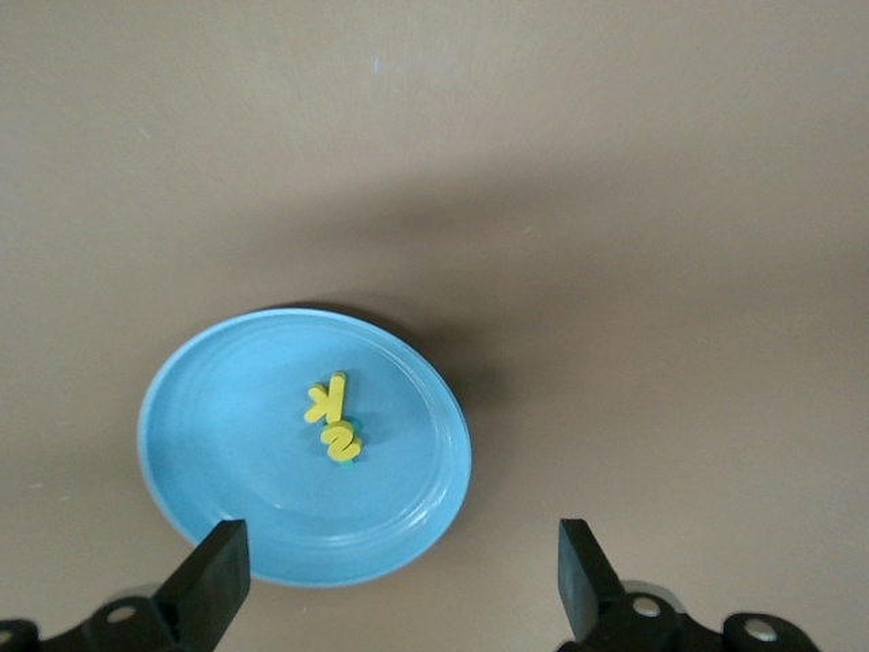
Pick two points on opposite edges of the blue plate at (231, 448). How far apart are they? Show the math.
True size ~ 19.6 cm
Opposite edges: (163, 368), (449, 523)
Size in pixels = sqrt((449 - 163)**2 + (523 - 368)**2) = 325 px
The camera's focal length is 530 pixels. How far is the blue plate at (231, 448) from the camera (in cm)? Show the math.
Depth = focal length * true size / size in pixels = 530 * 19.6 / 325 = 32.0 cm
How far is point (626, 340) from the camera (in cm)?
32.4
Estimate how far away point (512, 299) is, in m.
0.312
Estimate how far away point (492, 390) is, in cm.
33.3
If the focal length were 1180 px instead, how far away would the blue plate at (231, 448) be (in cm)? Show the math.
Depth = focal length * true size / size in pixels = 1180 * 19.6 / 325 = 71.2 cm
